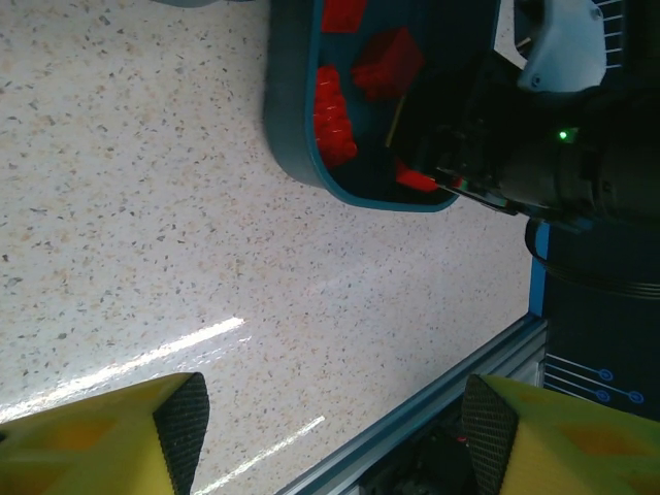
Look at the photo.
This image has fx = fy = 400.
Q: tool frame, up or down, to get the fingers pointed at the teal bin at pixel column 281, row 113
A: up
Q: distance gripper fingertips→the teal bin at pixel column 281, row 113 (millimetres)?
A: 175 millimetres
